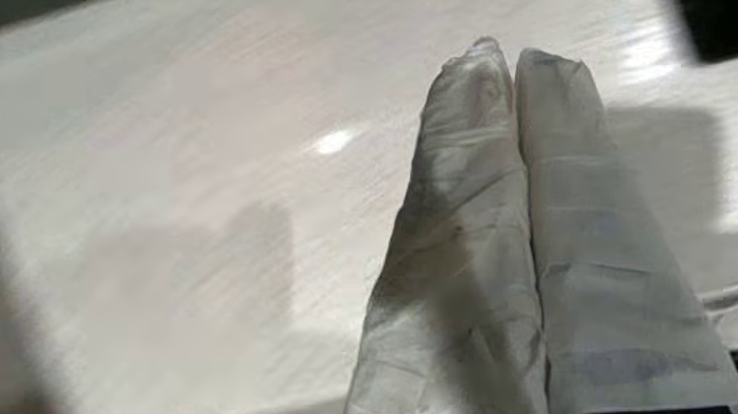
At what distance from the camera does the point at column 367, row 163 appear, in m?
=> 0.386m
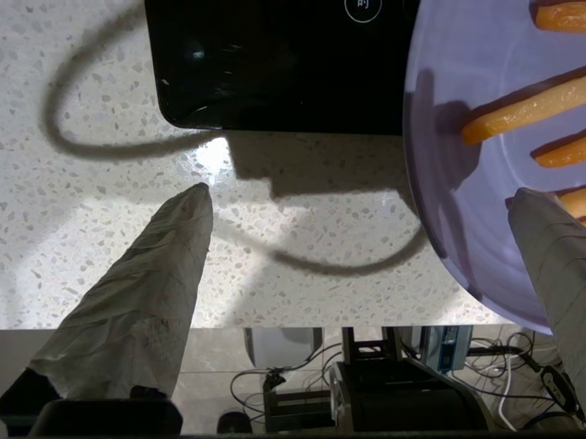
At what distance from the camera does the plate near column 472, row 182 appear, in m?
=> 0.149m
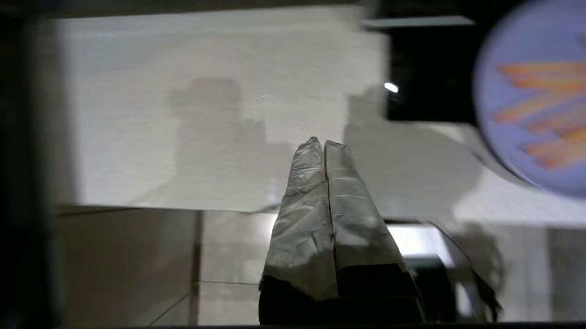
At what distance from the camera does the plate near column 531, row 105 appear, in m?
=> 0.294m
